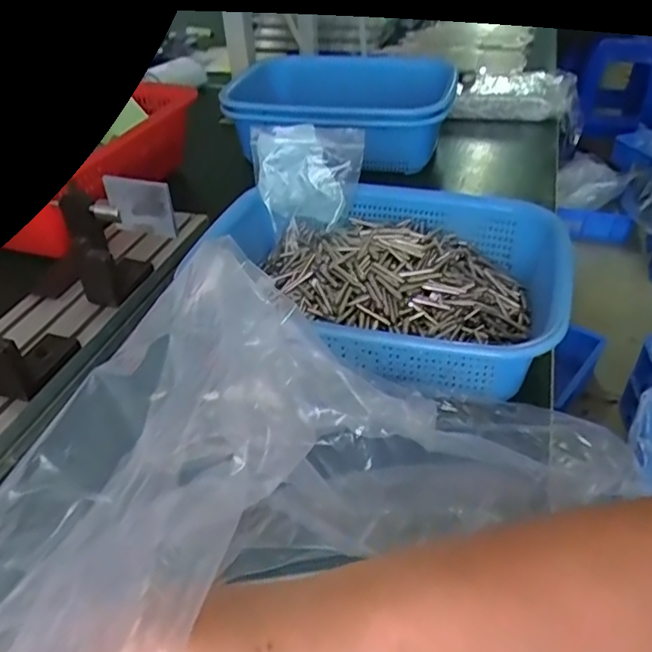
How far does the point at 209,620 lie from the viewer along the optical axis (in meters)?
0.202

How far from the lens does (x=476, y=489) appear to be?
0.332 m

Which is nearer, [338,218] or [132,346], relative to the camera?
[132,346]

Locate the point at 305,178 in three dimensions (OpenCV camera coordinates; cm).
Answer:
(-1.8, -13.3, 52.0)

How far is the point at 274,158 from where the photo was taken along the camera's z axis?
512 millimetres

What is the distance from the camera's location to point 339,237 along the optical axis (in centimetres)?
51.0

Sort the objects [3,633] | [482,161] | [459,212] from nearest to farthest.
[3,633] < [459,212] < [482,161]

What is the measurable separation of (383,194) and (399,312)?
14.4 centimetres

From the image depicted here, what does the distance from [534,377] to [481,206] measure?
165mm

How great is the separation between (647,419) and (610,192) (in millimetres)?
1562

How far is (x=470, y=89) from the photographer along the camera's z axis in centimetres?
88.5

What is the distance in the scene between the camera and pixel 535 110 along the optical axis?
0.859m

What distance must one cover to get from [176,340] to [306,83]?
0.639m

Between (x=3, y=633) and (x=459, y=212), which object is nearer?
(x=3, y=633)

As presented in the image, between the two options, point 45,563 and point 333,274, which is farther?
point 333,274

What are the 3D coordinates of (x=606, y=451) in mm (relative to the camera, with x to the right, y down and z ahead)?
(166, 75, 342)

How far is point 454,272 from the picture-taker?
1.565 ft

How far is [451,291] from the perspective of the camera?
452 millimetres

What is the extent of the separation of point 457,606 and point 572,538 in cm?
9.0

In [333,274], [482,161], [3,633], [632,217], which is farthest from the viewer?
[632,217]

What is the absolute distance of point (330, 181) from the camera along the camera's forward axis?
51.7cm

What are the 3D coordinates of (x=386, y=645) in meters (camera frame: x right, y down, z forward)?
(0.023, 0.120, 0.216)

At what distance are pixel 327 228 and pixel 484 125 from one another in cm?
48.5
